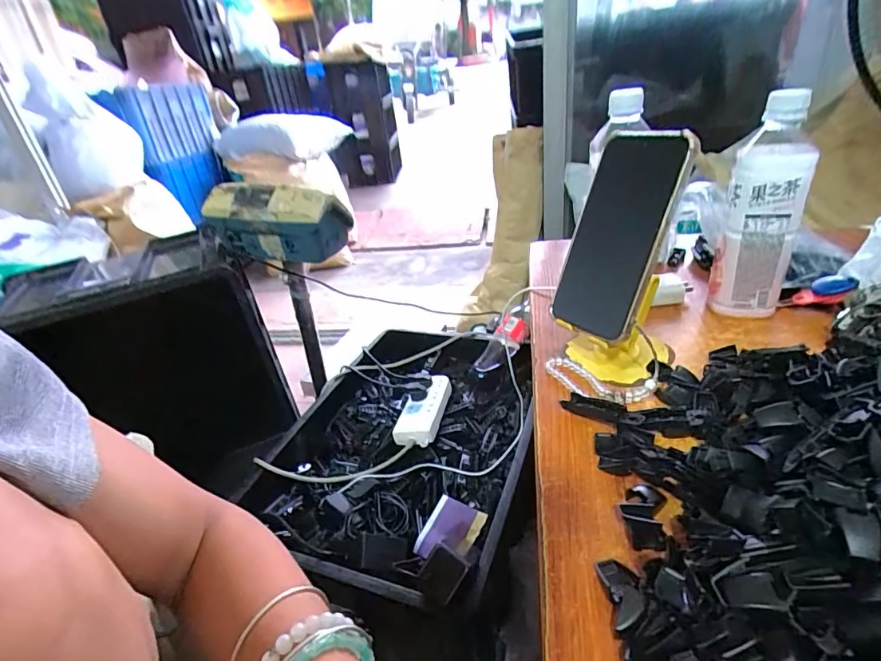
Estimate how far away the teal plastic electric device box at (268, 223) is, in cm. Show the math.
Edge pixels: (201, 213), (353, 226)
Real size ≈ 29.7 cm
Apparent size = sqrt((353 - 201)^2 + (226 - 213)^2) = 153 px
Focal length ≈ 460 px
Distance from the camera = focal length * real size / apparent size = 460 * 29.7 / 153 = 89.3 cm
